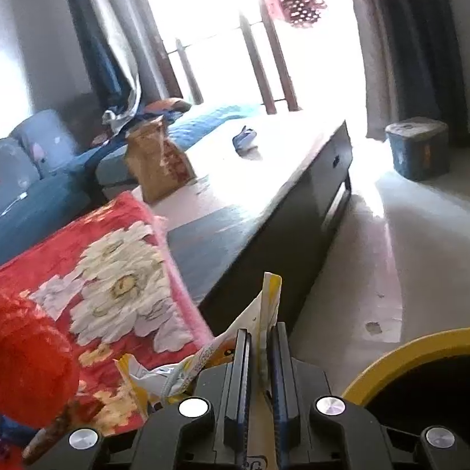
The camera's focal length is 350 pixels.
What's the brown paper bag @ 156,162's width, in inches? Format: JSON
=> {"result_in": 6.8}
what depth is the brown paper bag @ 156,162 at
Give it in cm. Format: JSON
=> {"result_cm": 106.9}
